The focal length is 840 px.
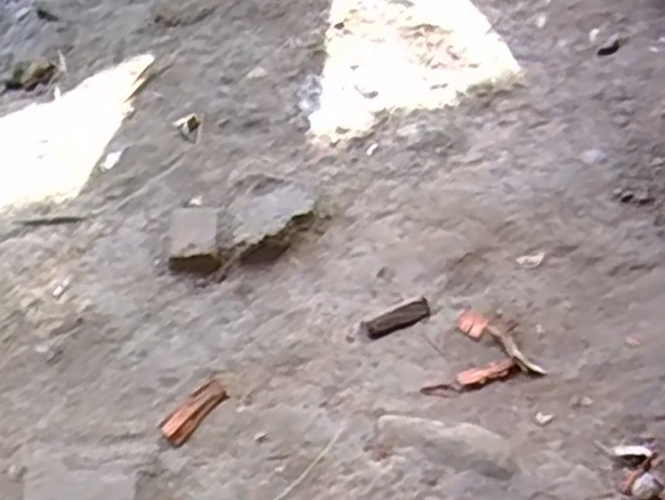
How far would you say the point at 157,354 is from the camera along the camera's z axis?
0.654 meters

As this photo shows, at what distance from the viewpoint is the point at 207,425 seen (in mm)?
620

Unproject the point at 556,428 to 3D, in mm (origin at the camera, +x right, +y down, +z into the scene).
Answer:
(159, 127, 600)

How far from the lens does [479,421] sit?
23.77 inches

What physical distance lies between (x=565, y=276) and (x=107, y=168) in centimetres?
41.1

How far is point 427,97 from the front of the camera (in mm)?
809

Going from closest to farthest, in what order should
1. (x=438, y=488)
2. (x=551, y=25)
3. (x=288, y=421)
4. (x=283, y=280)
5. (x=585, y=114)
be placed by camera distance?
(x=438, y=488), (x=288, y=421), (x=283, y=280), (x=585, y=114), (x=551, y=25)

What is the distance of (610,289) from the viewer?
0.669m

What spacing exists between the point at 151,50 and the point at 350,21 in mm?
204

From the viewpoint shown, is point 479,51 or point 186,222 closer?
point 186,222

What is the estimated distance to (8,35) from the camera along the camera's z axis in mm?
879

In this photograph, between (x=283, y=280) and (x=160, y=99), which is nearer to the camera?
(x=283, y=280)

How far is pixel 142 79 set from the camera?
82.3 cm

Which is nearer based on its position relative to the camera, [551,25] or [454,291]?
[454,291]

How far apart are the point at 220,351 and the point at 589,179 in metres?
0.347

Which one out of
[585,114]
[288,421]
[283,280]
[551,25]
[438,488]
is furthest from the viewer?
[551,25]

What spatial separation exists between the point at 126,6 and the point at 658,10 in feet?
1.823

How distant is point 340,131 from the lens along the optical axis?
0.774 m

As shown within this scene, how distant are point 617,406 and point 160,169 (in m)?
0.434

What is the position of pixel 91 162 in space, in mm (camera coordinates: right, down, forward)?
(-222, -81, 774)

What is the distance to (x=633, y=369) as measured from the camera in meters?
0.623

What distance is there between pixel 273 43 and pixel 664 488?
53.9 centimetres

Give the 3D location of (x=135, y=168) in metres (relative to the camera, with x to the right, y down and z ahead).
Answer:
(-0.179, -0.074, 0.761)
